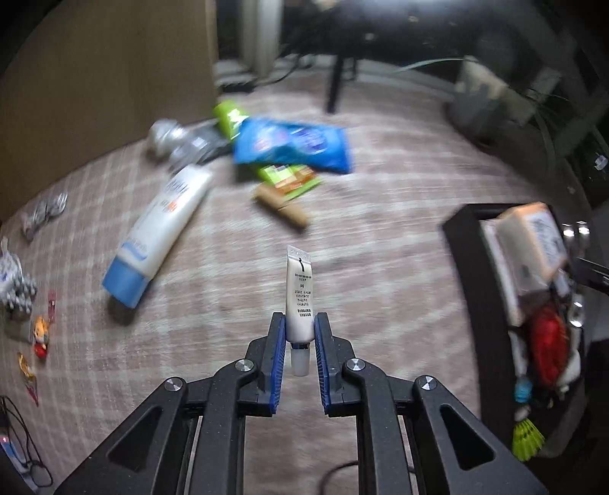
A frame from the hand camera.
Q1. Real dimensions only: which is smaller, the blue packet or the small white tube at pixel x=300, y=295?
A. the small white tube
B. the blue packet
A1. A

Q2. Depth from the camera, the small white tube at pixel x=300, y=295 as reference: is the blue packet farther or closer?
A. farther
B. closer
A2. A

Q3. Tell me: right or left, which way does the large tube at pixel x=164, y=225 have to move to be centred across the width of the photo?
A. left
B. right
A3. B

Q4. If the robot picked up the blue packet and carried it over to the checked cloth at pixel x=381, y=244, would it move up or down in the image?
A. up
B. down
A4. B

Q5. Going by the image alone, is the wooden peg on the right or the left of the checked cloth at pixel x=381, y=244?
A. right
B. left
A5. B

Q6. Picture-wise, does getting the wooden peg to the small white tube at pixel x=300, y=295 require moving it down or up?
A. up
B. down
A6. B

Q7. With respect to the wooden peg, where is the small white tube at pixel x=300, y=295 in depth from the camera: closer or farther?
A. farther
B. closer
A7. B

